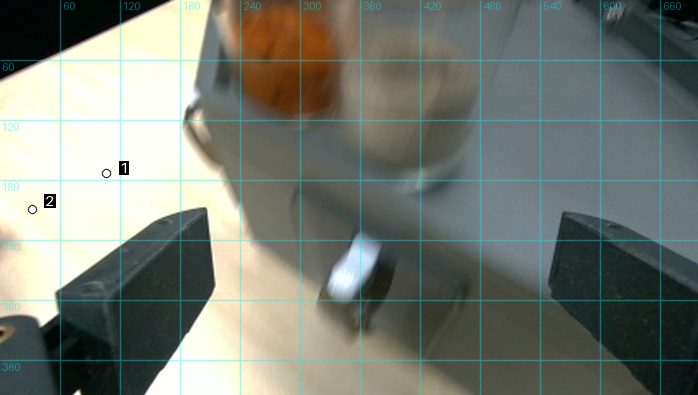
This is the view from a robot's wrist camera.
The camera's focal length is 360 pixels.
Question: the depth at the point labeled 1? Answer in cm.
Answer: ~36.6 cm

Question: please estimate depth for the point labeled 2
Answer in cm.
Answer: ~33.4 cm

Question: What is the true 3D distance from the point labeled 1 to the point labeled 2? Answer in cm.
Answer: ~6.8 cm

